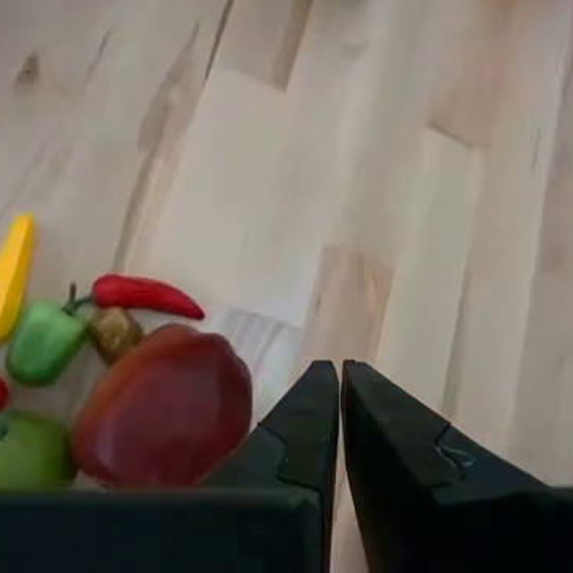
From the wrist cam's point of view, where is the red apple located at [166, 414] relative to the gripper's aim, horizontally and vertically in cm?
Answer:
left 5.7 cm / down 5.3 cm
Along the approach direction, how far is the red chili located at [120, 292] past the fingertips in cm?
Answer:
13.0 cm
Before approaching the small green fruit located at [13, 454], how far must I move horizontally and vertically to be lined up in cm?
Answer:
left 11.5 cm / down 6.7 cm
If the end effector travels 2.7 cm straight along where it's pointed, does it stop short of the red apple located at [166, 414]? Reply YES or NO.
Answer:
YES
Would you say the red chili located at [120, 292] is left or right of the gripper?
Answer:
left
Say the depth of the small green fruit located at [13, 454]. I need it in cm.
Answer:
19.1 cm
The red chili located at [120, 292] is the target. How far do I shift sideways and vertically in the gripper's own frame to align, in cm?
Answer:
left 9.1 cm / down 2.7 cm
